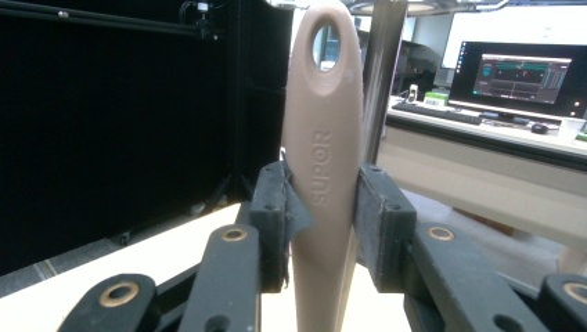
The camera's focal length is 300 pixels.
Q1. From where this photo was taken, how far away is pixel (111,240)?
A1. 4.8 ft.

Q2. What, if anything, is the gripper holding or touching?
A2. The gripper is holding a beige handle embossed with the word "SUPOR".

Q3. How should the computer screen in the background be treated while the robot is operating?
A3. Avoid striking or pressing on it.

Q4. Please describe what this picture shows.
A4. A dark two-jawed robotic gripper is positioned around an upright beige handle above a bright surface, with a black panel on the left and a computer workstation in the background on the right.

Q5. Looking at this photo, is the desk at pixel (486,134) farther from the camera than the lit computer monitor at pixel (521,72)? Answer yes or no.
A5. No.

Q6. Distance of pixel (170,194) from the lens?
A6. 4.9 ft.

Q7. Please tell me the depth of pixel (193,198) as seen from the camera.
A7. 5.2 ft.

